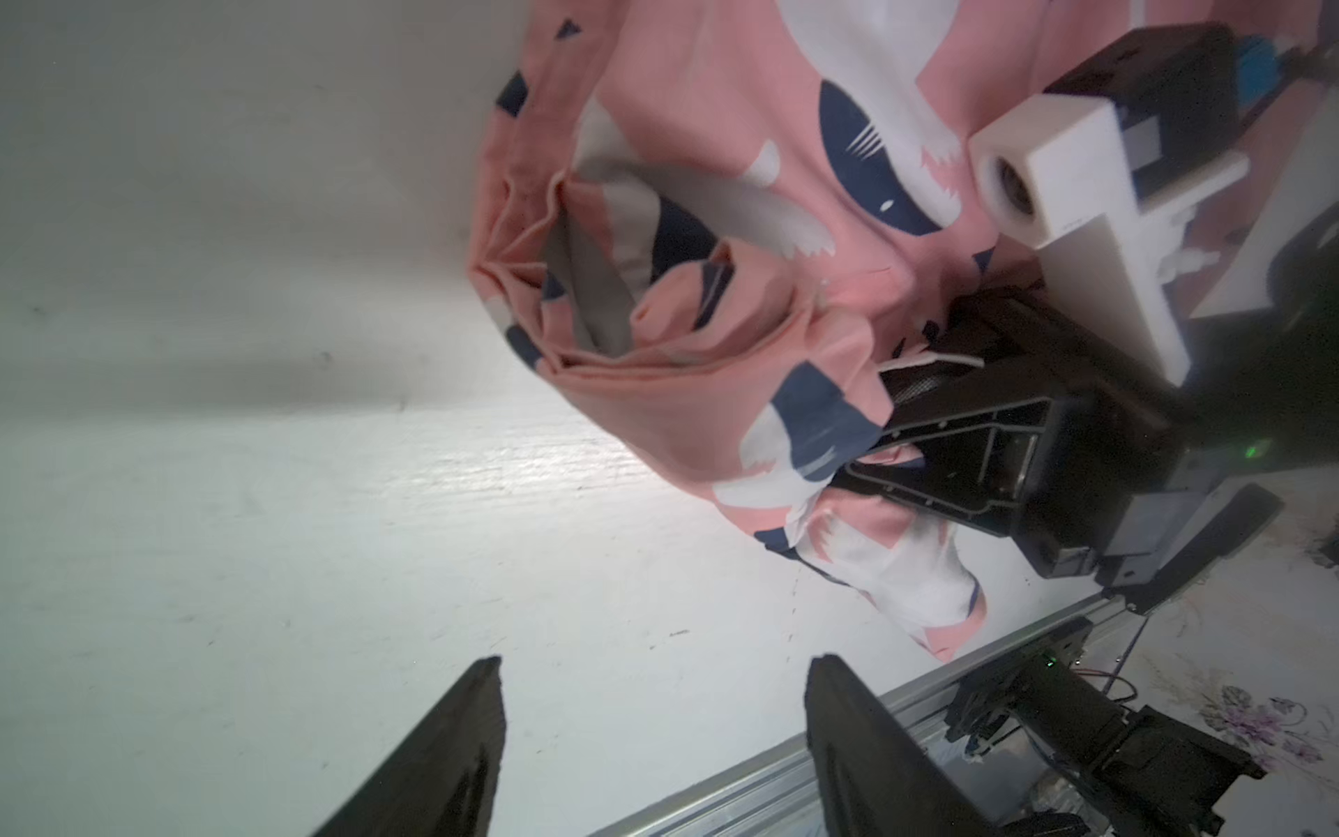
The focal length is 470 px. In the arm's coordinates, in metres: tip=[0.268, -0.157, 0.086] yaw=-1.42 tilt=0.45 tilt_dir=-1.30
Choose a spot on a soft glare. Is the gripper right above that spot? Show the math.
Soft glare: pixel (507, 464)
Going straight down, the gripper lands at: (565, 483)
Gap right in the image ≈ -0.017 m
Gap up in the image ≈ 0.012 m
Image right, in the arm's axes = (cos(yaw), sin(yaw)) = (cos(-1.42), sin(-1.42)) = (0.150, -0.989)
Image up, in the arm's axes = (-sin(yaw), cos(yaw)) = (0.989, 0.150)
Move = gap right × image right + gap up × image up = -0.017 × (0.150, -0.989) + 0.012 × (0.989, 0.150) = (0.009, 0.019) m
Target = tip + move = (0.268, -0.157) + (0.009, 0.019) = (0.277, -0.138) m
Distance to move = √(0.009² + 0.019²) = 0.021 m
Lined up (within 0.02 m)? 0.021 ≥ 0.02, so no
